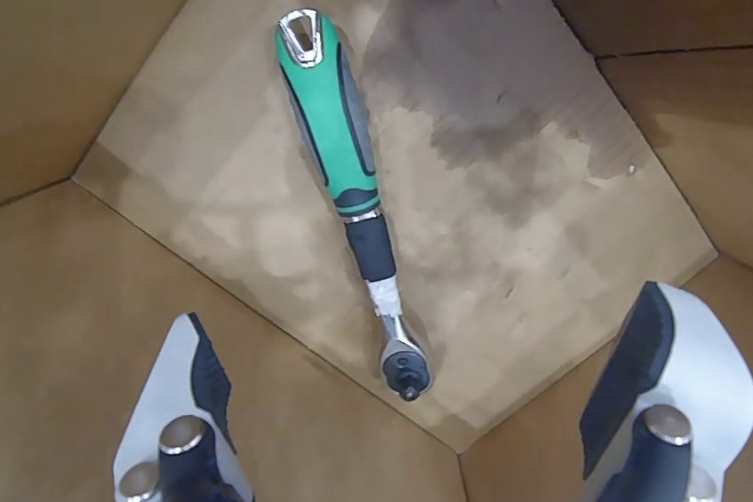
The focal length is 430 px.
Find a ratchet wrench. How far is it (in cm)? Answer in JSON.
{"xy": [332, 131], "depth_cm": 18.5}
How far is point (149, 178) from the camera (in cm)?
21.3
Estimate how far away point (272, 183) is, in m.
0.22
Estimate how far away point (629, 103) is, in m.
0.21
